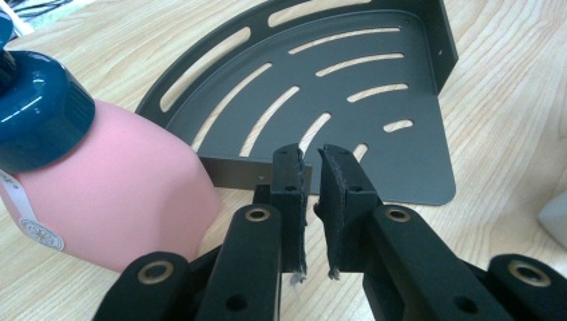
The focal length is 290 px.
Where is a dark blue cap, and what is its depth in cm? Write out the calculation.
Location: (38, 114)
Opposite edges: (47, 56), (47, 163)
Apparent size = 163 − 56 = 107 px
Real size ≈ 3.3 cm
Distance from the camera = focal length × real size ÷ apparent size = 290 × 3.3 ÷ 107 = 8.9 cm
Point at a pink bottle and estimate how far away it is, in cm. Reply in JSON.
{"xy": [112, 194], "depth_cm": 10.8}
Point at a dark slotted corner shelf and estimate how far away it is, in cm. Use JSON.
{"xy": [375, 114], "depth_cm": 23.8}
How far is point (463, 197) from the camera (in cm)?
19.9
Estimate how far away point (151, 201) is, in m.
0.122
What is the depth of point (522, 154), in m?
0.214
